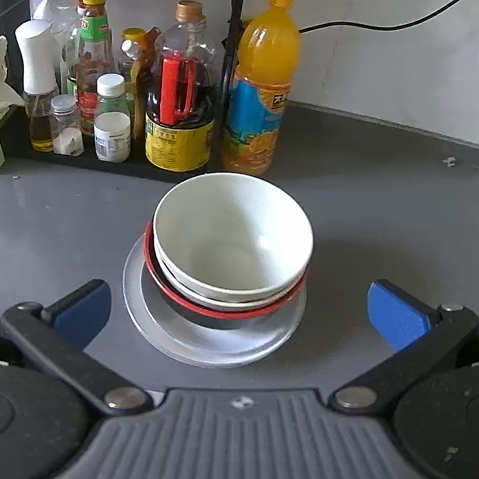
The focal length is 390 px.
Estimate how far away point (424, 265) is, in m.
0.559
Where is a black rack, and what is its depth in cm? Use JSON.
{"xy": [6, 9], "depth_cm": 54.3}
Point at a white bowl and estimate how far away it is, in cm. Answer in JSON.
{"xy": [232, 236], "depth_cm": 44.9}
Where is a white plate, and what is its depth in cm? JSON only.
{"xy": [190, 343], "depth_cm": 37.7}
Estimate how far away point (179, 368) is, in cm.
40.0
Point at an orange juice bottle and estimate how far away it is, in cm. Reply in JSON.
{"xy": [270, 45], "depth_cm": 47.7}
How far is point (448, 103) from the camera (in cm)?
70.5
